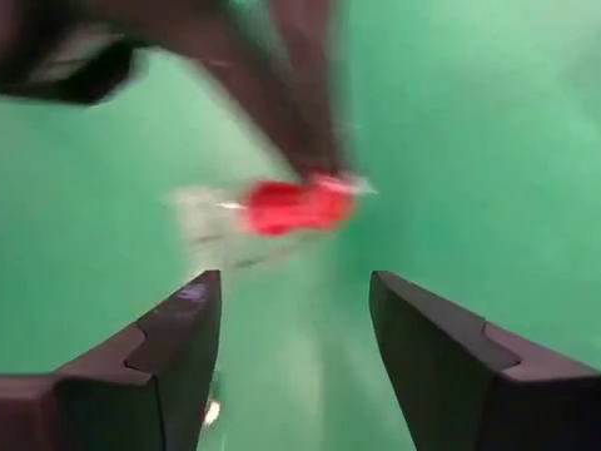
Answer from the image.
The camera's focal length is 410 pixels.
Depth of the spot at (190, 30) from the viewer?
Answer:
4.2 in
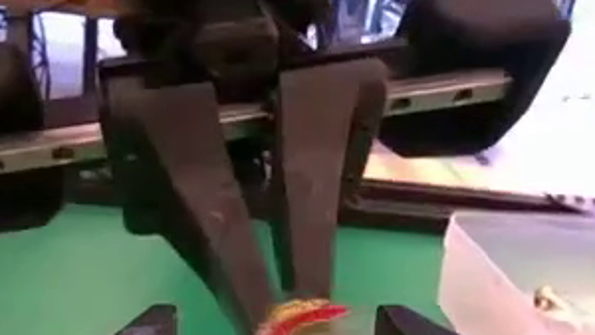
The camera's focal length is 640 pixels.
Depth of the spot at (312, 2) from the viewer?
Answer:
7.4 in
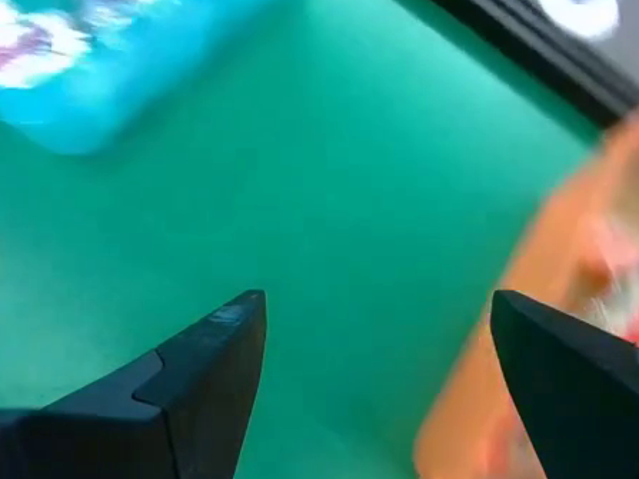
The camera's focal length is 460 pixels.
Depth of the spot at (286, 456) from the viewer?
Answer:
7.5 in
